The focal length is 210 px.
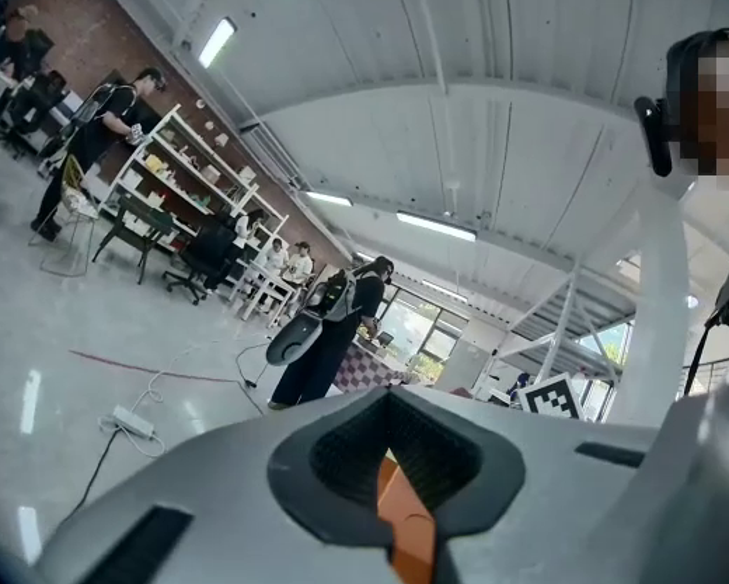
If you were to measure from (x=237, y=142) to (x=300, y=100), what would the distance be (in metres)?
2.21

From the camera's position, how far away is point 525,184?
1.69 m

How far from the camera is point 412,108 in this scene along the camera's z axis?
1687mm

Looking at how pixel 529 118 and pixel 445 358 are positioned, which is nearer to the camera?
pixel 529 118

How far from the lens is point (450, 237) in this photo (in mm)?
3492

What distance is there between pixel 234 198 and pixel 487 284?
5670 millimetres

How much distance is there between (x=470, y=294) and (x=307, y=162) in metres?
4.69

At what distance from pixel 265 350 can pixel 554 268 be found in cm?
391.2

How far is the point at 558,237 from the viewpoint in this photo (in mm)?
1940

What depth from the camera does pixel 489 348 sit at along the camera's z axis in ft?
15.13

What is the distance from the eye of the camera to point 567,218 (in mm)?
1647

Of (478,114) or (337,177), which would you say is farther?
(337,177)

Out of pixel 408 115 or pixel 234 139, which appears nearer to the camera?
pixel 408 115

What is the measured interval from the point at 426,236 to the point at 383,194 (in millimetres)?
1180

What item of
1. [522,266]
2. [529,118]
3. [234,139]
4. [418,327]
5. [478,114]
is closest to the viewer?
[529,118]

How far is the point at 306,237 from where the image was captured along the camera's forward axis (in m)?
5.63

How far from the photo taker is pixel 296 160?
397.2 centimetres

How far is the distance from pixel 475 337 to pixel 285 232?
547.5 centimetres

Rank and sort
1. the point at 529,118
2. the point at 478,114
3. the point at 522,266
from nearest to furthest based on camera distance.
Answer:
the point at 529,118
the point at 478,114
the point at 522,266

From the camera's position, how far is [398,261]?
17.756 ft

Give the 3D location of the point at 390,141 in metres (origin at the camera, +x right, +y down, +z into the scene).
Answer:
(0.294, -1.880, 2.281)

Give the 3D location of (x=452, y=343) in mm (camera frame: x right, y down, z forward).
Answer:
(2133, 1278, 4884)

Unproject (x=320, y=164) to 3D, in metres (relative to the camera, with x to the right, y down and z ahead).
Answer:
(-0.882, -2.423, 3.680)
